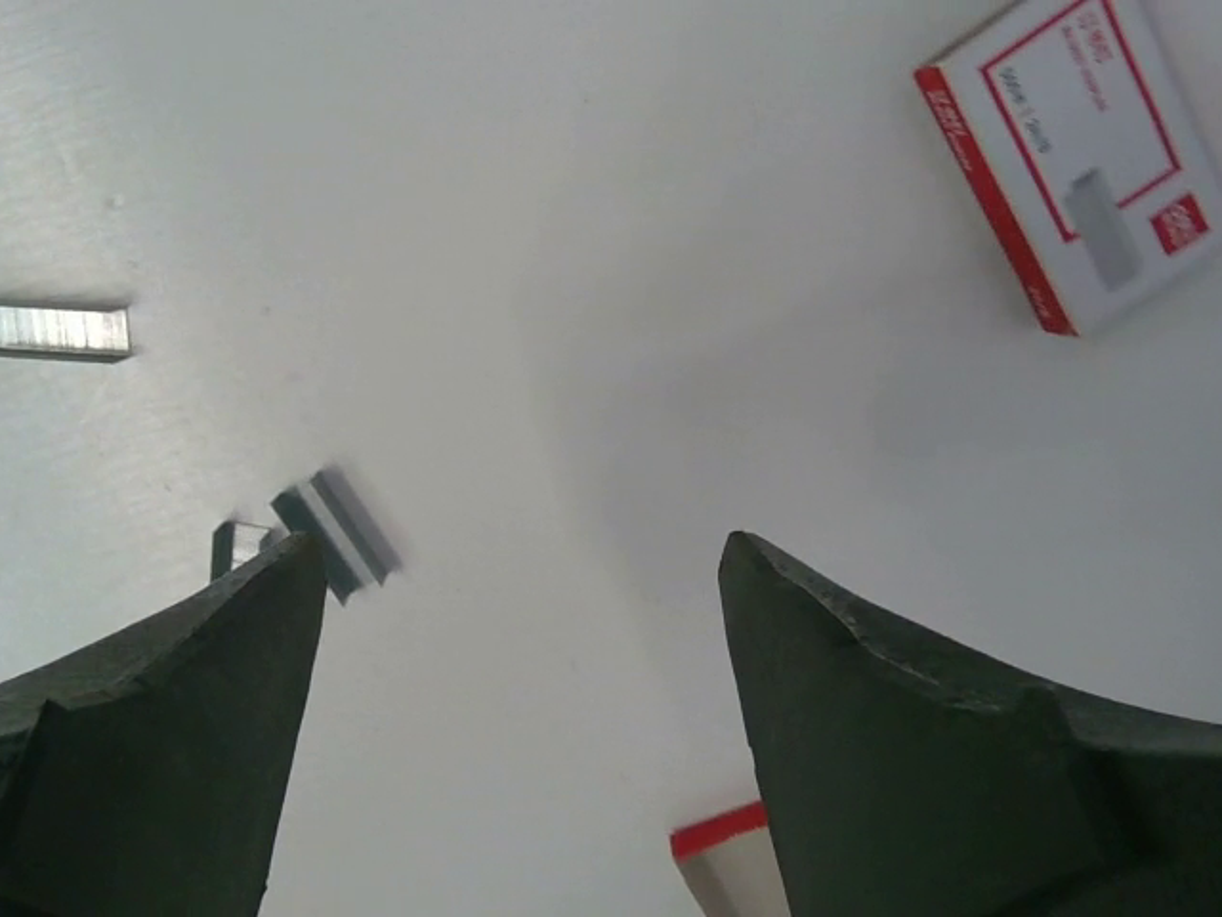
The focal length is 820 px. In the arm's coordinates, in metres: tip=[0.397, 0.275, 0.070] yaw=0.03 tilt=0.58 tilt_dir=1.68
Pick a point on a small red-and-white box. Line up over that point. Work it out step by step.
Small red-and-white box: at (1054, 96)
Spot straight below the gripper: (533, 455)
Error right in the image ≈ 0.107 m
Error up in the image ≈ 0.082 m
Image right, in the arm's axes = (cos(yaw), sin(yaw)) = (cos(0.03), sin(0.03)) = (1.000, 0.030)
Image up, in the arm's axes = (-sin(yaw), cos(yaw)) = (-0.030, 1.000)
Move = error right · image right + error up · image up = 0.107 · (1.000, 0.030) + 0.082 · (-0.030, 1.000) = (0.105, 0.085) m
New position = tip + move = (0.397, 0.275) + (0.105, 0.085) = (0.502, 0.360) m
Length of the move = √(0.105² + 0.085²) = 0.135 m
Lined up to begin with (within 0.02 m)? 0.135 ≥ 0.02, so no
